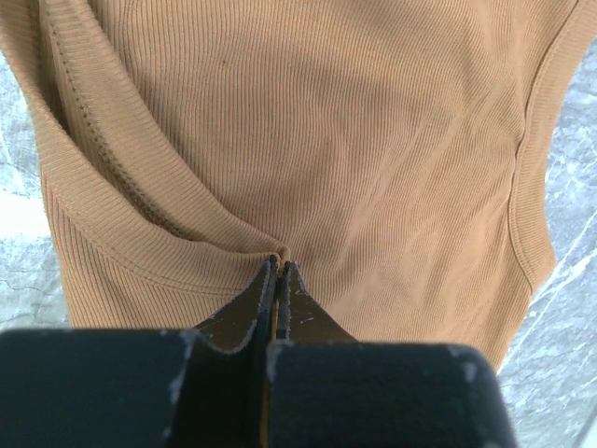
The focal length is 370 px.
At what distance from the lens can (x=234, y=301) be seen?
0.099 m

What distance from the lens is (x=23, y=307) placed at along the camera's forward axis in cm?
13.8

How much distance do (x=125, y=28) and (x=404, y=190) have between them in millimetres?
137

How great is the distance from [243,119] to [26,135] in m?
0.073

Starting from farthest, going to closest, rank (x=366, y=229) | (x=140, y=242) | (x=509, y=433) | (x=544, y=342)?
(x=544, y=342)
(x=366, y=229)
(x=140, y=242)
(x=509, y=433)

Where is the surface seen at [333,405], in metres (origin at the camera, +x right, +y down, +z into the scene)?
(0.003, 0.015, 0.030)

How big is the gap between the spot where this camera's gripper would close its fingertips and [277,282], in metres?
0.024

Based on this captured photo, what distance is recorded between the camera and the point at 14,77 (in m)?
0.113

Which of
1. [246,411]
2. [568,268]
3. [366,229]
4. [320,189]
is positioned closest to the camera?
[246,411]

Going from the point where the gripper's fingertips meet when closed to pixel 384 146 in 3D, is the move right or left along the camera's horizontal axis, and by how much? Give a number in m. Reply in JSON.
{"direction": "right", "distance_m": 0.046}

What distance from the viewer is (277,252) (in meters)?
0.163

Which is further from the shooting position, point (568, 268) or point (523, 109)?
point (568, 268)

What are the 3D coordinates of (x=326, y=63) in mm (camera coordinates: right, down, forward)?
(11, -64, 144)

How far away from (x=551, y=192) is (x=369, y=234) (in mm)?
144

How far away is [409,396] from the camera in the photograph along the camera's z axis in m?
0.031

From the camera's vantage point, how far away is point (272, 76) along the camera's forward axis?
5.46 inches

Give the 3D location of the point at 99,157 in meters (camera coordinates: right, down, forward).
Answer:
(-0.068, -0.024, 0.125)

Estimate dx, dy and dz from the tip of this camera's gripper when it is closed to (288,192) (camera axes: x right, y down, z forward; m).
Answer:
(0.002, -0.032, 0.008)

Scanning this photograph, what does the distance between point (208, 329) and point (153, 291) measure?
0.254 feet

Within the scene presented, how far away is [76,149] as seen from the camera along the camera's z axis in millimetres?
118

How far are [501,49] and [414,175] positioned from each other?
2.78 inches

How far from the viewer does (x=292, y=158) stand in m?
0.153

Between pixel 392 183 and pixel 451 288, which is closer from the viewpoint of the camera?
pixel 392 183

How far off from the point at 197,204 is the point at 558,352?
351 millimetres

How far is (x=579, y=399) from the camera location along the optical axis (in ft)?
1.251

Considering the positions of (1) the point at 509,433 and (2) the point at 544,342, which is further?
(2) the point at 544,342

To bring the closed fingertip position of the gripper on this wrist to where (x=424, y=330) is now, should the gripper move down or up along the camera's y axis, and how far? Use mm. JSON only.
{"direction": "down", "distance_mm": 48}
